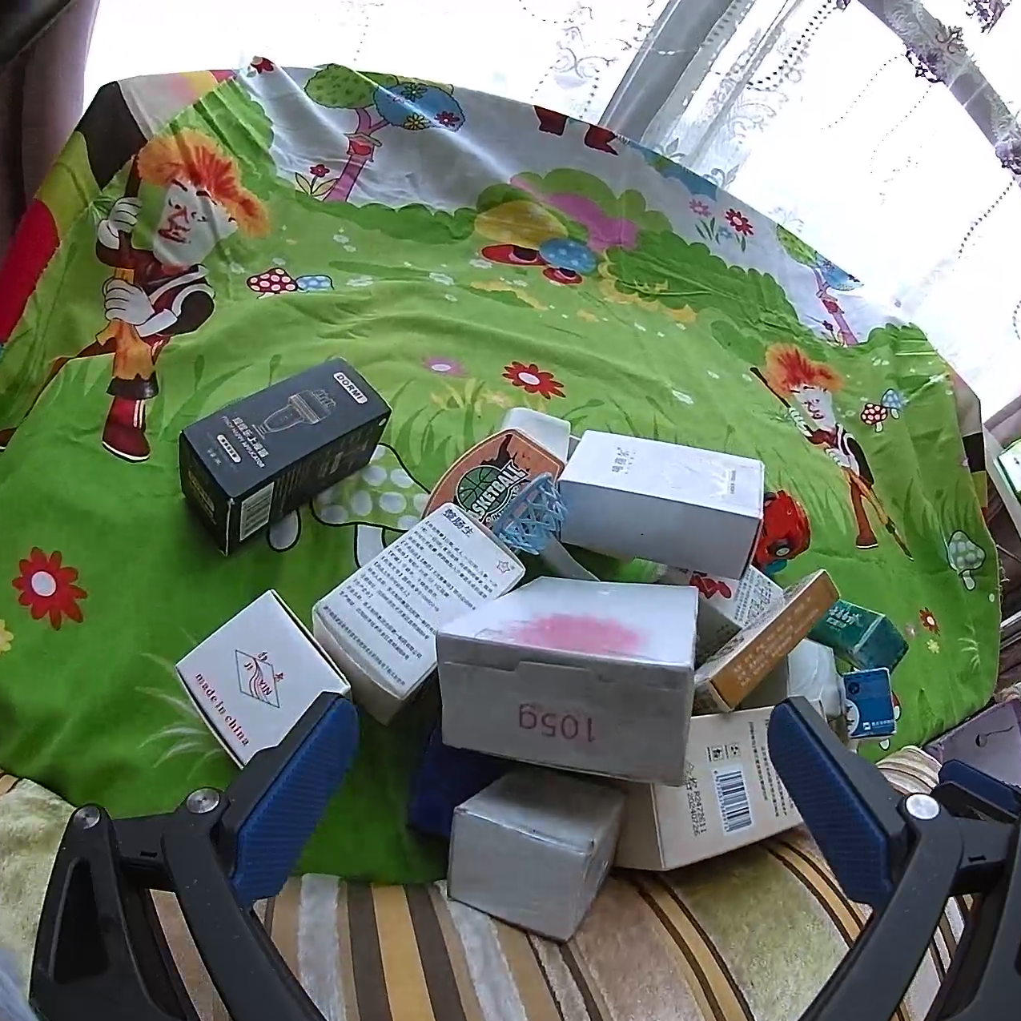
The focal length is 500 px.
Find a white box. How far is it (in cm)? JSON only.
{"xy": [667, 497], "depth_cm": 18.5}
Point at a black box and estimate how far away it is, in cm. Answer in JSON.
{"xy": [281, 456], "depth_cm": 15.1}
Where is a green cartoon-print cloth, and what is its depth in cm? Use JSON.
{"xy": [489, 319], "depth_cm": 31.9}
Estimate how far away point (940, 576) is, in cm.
39.4
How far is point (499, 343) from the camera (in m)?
0.31
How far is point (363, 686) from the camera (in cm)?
13.8
